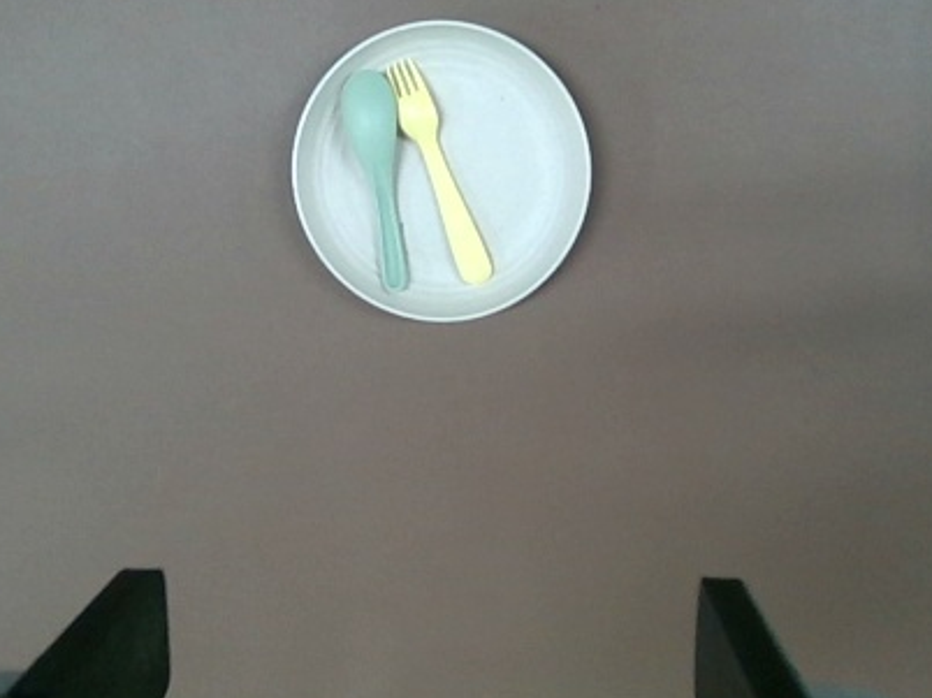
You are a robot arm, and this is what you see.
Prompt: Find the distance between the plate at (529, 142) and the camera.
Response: 0.62 meters

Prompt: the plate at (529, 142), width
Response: 0.20 meters

